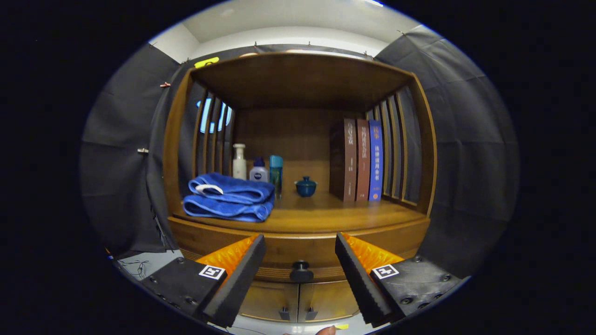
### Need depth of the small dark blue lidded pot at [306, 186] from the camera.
approximately 469 millimetres

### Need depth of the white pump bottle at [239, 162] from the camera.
approximately 454 millimetres

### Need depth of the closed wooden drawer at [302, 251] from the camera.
approximately 218 millimetres

